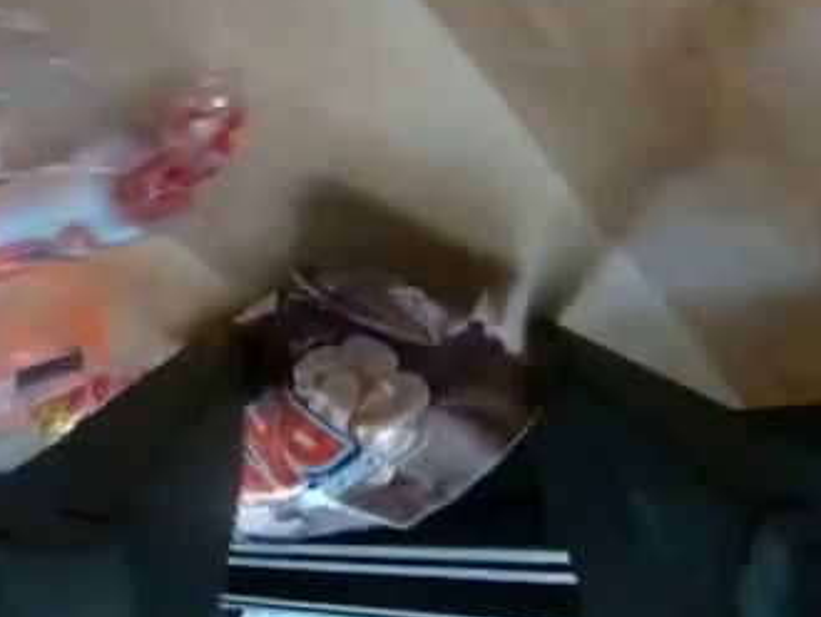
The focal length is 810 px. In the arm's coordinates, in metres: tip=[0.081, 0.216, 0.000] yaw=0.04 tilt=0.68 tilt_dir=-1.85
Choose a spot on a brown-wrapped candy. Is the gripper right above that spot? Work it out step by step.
Brown-wrapped candy: at (384, 414)
Where the gripper would land: (401, 356)
Gap right in the picture: about -0.001 m
Gap up in the picture: about 0.008 m (measured parallel to the ground, though from here the point appears below the landing spot)
Picture right, in the arm's axes = (cos(yaw), sin(yaw)) = (cos(0.04), sin(0.04)) = (0.999, 0.040)
Picture up, in the arm's axes = (-sin(yaw), cos(yaw)) = (-0.040, 0.999)
Move = gap right * picture right + gap up * picture up = -0.001 * (0.999, 0.040) + 0.008 * (-0.040, 0.999) = (-0.001, 0.008) m
New position = tip + move = (0.081, 0.216) + (-0.001, 0.008) = (0.080, 0.224) m
Length of the move = sqrt((-0.001)^2 + 0.008^2) = 0.008 m
Lined up (within 0.02 m)? 0.008 < 0.02, so yes
